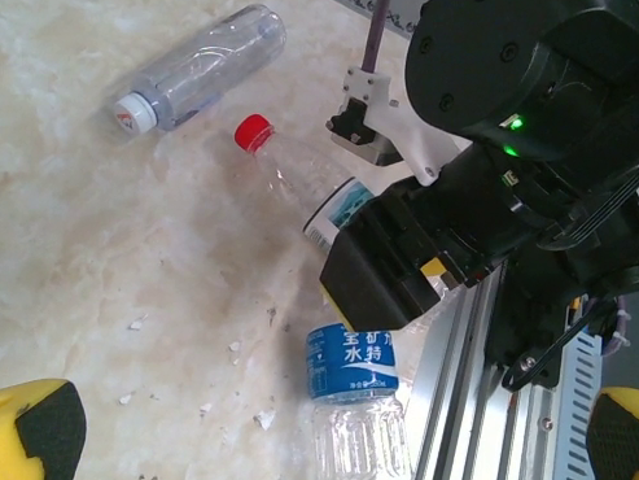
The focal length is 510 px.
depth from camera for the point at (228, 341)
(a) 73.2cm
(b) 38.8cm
b
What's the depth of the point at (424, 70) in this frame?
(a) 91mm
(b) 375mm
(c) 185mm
c
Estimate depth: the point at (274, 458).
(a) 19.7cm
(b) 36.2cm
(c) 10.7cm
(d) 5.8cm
b
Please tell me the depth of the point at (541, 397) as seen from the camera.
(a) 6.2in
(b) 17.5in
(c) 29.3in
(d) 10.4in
b
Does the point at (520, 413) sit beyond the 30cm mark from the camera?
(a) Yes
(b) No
a
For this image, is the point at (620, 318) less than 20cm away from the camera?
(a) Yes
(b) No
b
